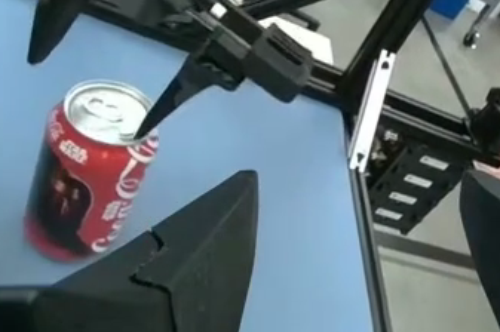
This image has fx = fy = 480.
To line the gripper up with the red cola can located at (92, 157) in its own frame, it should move 14 cm left and 7 cm down.
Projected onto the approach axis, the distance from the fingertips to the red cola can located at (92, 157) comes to 15 cm.
